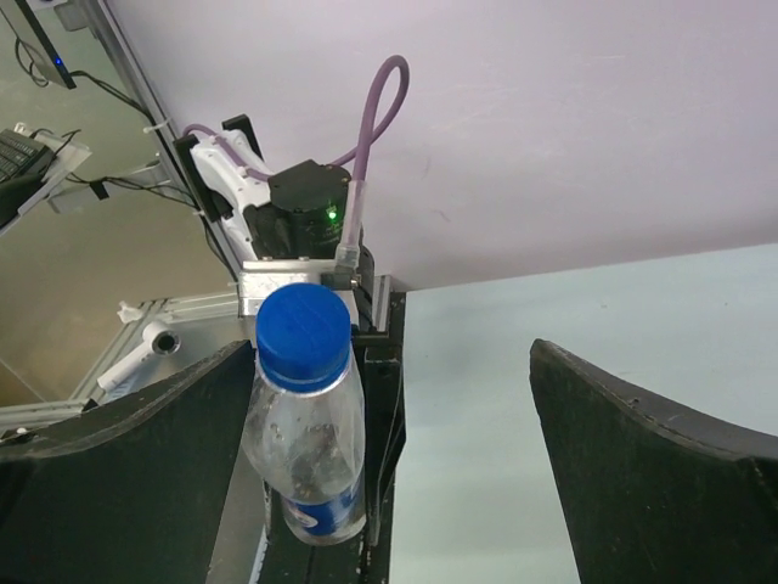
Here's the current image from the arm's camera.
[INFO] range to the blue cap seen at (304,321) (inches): 5.9
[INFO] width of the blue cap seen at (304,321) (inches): 1.1
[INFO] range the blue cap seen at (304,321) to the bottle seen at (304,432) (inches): 1.9
